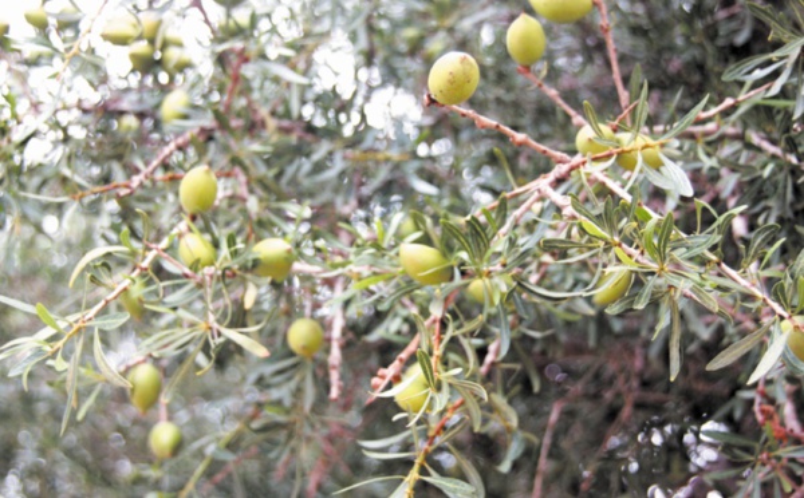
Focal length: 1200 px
> How long does the narrow green leaf @ (739, 348) measure from end to end in centimetres? No need to be exact. Reply in plain English.
Measured along its longest side, the narrow green leaf @ (739, 348) is about 3cm.
> The yellow-green fruit @ (453, 78) less wide than 3.7cm?
Yes.
